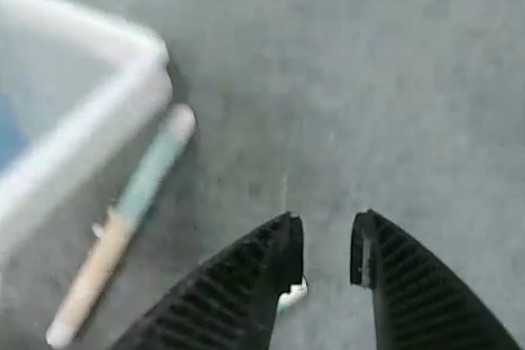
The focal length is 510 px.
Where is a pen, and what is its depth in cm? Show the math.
Position in the image: (123, 221)
Endpoints: (50, 343), (185, 105)
Apparent size = √((185 - 50)² + (343 - 105)²) = 274 px
Physical size ≈ 14.6 cm
Distance = focal length · physical size / apparent size = 510 · 14.6 / 274 = 27.2 cm
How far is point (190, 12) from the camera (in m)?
0.260
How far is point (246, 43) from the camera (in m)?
0.261
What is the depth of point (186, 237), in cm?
26.7
